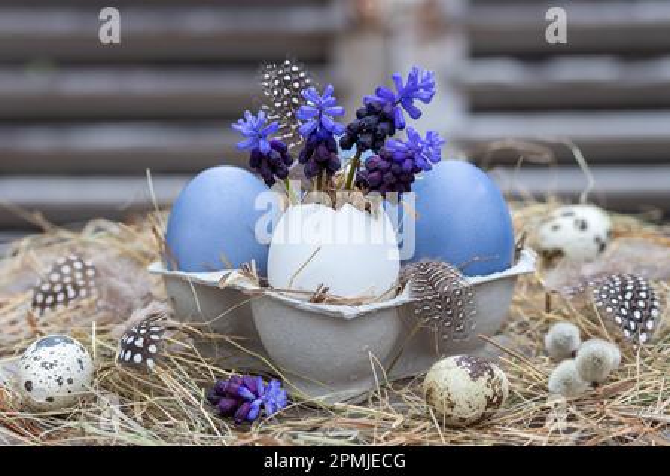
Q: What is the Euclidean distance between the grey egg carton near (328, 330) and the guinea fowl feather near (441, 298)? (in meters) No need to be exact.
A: 0.04 m
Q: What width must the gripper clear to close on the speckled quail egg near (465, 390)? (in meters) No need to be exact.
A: 0.02 m
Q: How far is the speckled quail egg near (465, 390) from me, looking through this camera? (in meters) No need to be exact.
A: 0.49 m
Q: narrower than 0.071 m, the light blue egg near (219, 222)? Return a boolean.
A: true
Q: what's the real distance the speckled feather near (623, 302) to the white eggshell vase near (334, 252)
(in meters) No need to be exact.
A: 0.12 m
